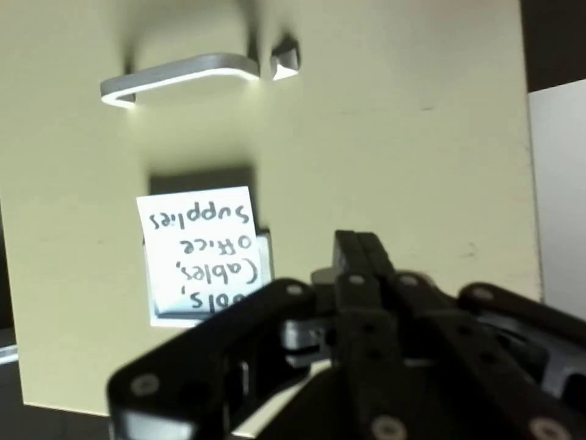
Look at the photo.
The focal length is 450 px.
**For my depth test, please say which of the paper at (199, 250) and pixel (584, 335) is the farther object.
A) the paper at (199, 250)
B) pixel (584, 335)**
A

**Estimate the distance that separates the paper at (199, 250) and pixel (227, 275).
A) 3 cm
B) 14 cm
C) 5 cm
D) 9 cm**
A

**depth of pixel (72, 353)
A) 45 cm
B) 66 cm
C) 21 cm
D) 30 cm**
A

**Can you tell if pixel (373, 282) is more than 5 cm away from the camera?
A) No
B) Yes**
B

